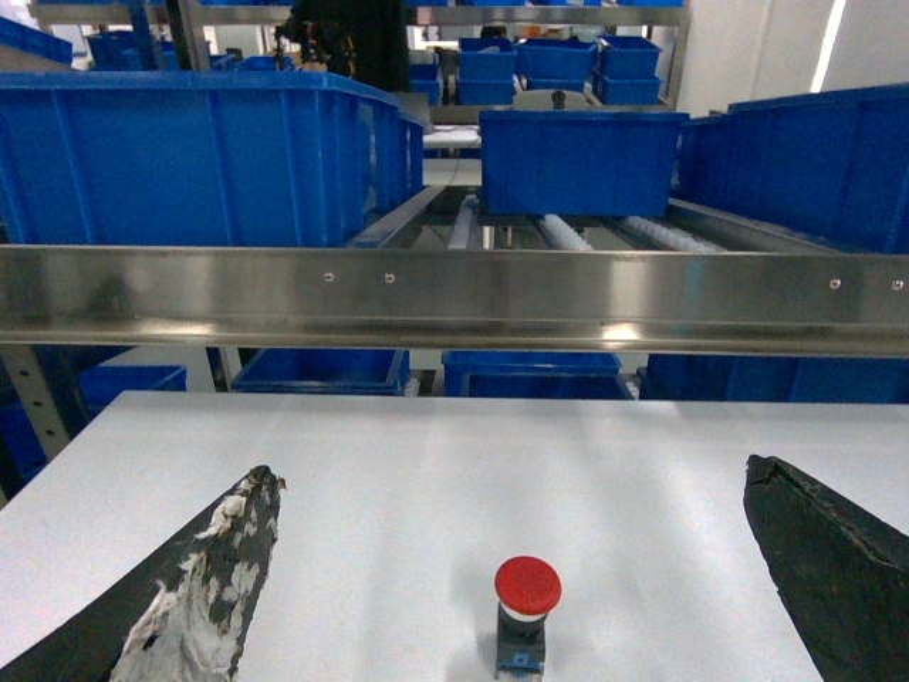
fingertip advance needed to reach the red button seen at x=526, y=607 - 126 millimeters.
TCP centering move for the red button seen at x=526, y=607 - Right: 25 millimeters; down: 213 millimeters.
